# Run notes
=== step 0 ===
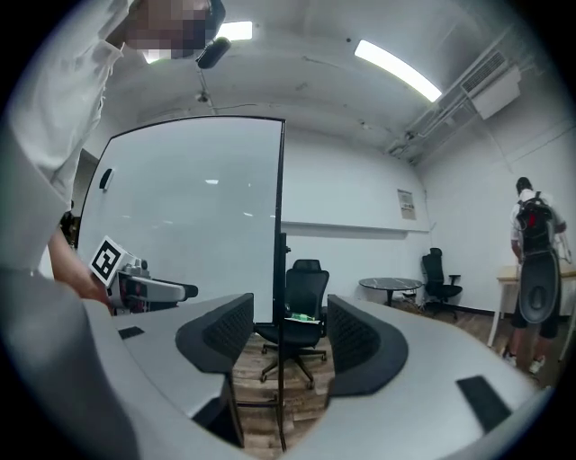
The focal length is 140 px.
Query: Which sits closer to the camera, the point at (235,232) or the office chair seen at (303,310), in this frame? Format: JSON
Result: {"answer": "point at (235,232)"}
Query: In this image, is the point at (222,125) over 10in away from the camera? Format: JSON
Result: {"answer": true}
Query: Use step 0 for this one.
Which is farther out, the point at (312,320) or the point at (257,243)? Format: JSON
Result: {"answer": "point at (312,320)"}
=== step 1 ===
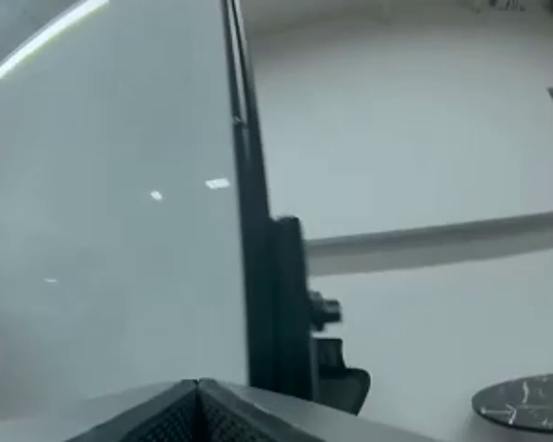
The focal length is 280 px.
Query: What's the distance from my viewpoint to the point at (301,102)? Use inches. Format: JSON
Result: {"answer_in": 69.3}
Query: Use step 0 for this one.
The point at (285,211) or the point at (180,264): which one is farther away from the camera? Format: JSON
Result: {"answer": "point at (285,211)"}
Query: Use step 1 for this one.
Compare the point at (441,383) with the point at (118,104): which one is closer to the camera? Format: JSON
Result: {"answer": "point at (118,104)"}
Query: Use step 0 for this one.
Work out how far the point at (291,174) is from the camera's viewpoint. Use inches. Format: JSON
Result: {"answer_in": 75.3}
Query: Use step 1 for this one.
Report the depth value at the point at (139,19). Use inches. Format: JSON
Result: {"answer_in": 12.3}
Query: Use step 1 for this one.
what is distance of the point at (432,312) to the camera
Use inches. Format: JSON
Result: {"answer_in": 51.9}
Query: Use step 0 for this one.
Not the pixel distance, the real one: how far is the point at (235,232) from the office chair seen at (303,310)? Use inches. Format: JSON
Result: {"answer_in": 51.9}
